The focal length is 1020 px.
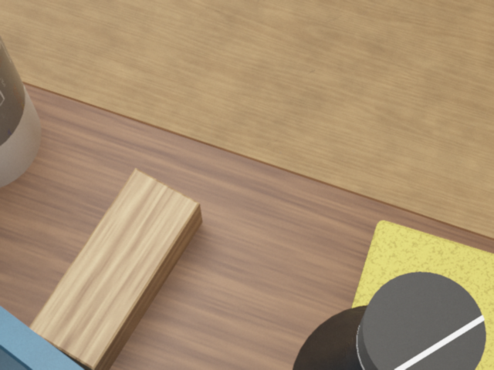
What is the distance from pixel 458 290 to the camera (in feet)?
0.827

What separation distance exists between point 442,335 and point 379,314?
0.052ft

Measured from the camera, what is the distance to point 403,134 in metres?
1.175

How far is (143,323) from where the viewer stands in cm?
48.5

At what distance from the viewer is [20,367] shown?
0.475 m

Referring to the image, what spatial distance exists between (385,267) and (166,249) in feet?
0.331

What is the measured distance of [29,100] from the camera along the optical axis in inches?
19.60

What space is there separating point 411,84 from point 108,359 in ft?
2.630

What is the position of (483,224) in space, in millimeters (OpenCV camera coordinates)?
(263, 44, 1135)

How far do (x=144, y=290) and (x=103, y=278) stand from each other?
0.063 feet

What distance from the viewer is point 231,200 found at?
0.507 m

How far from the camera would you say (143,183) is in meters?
0.479

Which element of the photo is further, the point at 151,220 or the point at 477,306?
the point at 151,220

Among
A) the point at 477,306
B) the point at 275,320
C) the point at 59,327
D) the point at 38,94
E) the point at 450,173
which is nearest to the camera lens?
the point at 477,306

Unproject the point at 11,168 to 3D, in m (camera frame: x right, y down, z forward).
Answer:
(-0.115, -0.008, 0.499)

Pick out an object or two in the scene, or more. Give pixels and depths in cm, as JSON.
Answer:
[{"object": "block", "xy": [118, 272], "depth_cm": 46.4}]

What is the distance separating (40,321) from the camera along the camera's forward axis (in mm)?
456
